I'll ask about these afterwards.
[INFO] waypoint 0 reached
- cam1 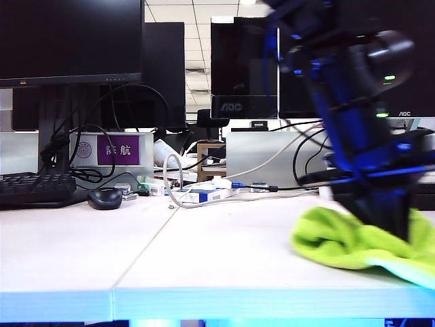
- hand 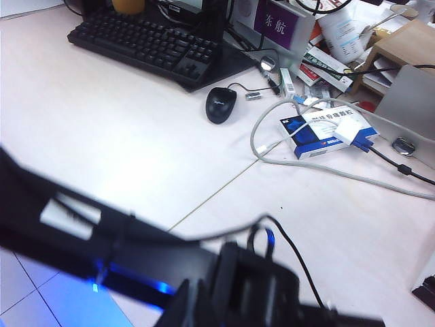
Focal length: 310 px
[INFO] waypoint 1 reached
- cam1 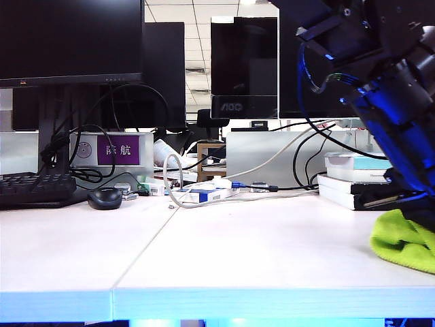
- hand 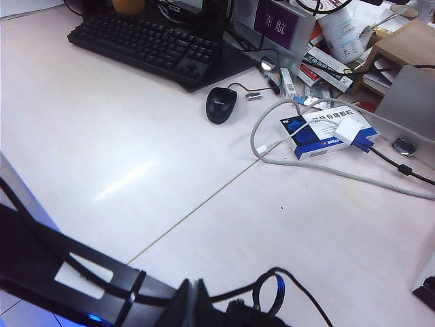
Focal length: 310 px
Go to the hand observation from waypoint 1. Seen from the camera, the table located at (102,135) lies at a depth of sixty-one centimetres.
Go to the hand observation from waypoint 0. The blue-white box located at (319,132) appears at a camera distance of sixty-three centimetres.
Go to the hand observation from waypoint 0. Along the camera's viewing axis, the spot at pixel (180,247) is nineteen centimetres out.
